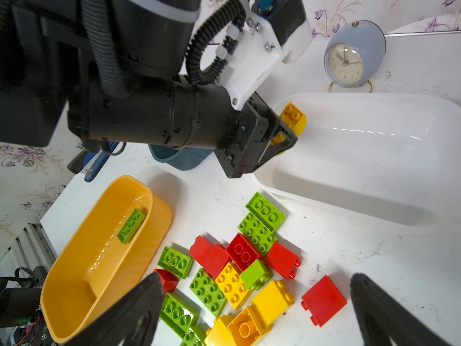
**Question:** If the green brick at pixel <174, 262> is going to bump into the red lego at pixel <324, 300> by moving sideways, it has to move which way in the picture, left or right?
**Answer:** Right.

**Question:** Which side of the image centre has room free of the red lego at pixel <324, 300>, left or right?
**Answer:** Left.

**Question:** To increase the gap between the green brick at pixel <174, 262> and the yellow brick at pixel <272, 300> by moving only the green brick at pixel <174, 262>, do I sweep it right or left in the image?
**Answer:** Left.

